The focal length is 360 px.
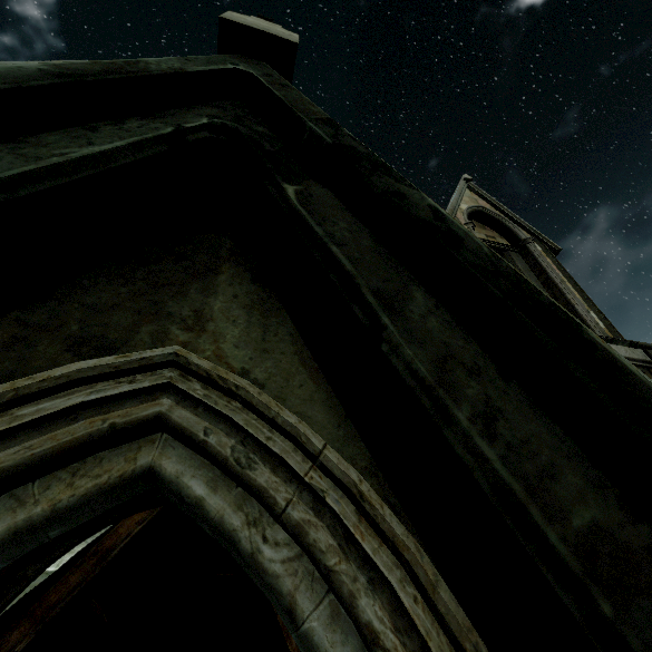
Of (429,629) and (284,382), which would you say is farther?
(284,382)

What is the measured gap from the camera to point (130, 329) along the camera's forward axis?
3.83ft

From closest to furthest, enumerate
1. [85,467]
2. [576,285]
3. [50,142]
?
[85,467]
[50,142]
[576,285]

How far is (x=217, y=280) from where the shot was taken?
1437 mm

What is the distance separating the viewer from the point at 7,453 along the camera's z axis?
2.91 ft

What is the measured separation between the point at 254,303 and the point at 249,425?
503 millimetres

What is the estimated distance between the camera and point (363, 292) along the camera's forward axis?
100 centimetres

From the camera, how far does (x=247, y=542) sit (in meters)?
0.99

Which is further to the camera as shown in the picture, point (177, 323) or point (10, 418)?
point (177, 323)

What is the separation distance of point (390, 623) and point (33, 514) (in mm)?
926

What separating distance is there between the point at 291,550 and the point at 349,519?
199mm

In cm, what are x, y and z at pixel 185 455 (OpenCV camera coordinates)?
(-43, 40, 111)

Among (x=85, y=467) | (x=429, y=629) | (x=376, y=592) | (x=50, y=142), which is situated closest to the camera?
(x=429, y=629)

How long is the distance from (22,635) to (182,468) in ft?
9.07

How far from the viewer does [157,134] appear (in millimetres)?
1335

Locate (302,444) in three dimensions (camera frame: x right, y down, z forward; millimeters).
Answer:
(-67, 345, 1039)

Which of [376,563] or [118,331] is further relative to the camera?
[118,331]

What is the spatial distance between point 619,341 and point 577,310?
1.60 meters

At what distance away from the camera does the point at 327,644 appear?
87cm

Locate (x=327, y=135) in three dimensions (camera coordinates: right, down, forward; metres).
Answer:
(0.01, -0.80, 1.50)

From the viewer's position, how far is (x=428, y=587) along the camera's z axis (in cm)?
85

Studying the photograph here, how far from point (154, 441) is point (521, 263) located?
13318mm

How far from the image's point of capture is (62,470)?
3.30ft
